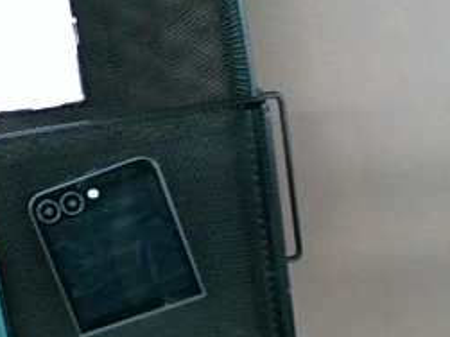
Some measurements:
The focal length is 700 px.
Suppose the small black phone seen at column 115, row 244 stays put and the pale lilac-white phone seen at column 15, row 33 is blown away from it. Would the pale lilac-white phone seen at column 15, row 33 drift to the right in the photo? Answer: No.
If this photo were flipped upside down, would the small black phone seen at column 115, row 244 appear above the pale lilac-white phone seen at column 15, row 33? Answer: Yes.
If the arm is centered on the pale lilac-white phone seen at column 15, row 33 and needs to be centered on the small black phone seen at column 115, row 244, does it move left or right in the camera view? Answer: Right.
